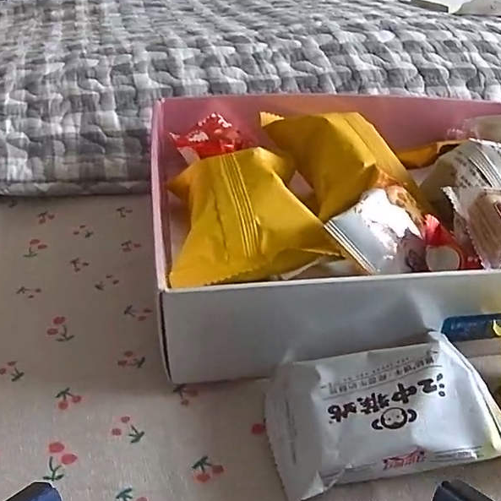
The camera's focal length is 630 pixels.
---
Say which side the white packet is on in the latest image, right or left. right
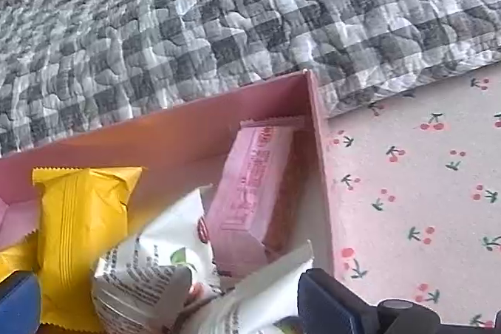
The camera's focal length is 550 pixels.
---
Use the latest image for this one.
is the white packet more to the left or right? left
